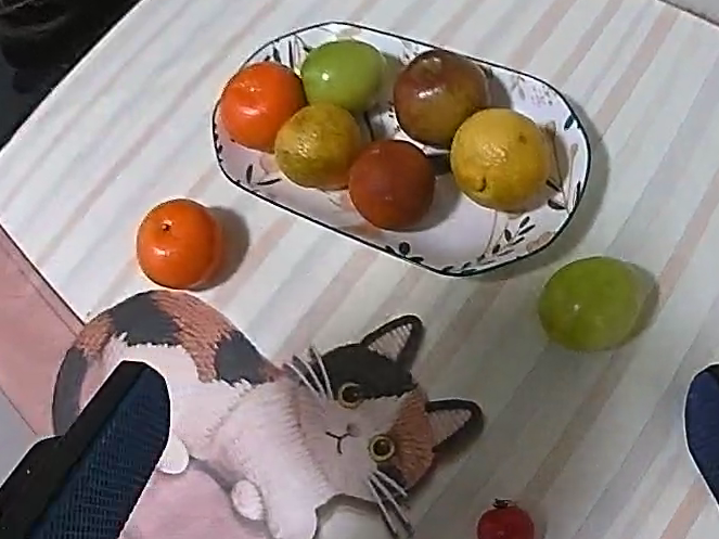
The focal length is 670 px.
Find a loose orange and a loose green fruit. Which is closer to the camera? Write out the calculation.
Loose orange: pixel (178, 244), depth ≈ 41.7 cm
Loose green fruit: pixel (590, 304), depth ≈ 35.9 cm
Comparison: 35.9 < 41.7
Answer: loose green fruit
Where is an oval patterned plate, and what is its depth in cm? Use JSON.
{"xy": [506, 249], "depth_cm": 41.0}
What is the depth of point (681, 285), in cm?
40.1
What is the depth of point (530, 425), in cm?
37.3
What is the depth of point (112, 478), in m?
0.088
